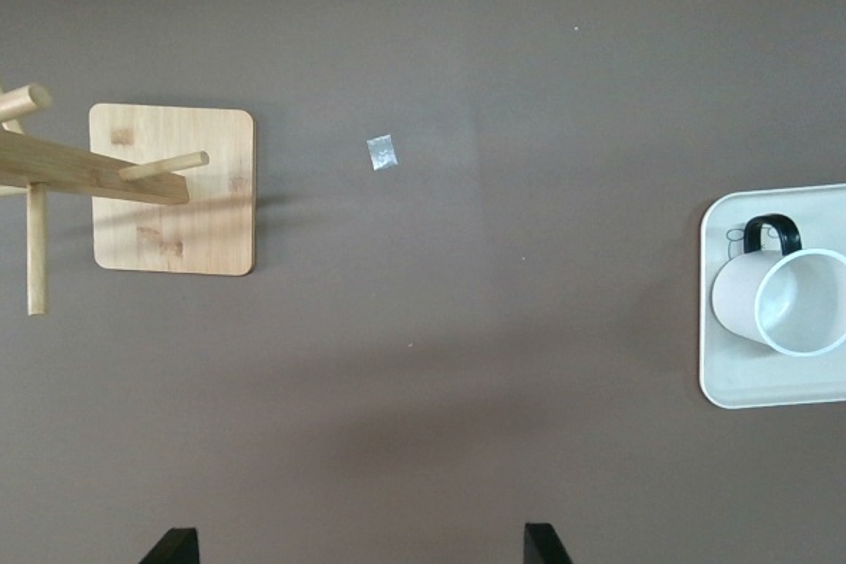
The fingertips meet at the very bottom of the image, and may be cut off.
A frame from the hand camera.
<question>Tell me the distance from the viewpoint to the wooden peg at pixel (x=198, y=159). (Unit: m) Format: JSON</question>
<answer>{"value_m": 0.385}</answer>
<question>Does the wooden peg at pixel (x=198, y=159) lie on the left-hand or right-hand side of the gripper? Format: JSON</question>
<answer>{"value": "left"}</answer>
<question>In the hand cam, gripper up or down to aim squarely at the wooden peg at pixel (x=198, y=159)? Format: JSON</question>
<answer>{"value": "up"}</answer>
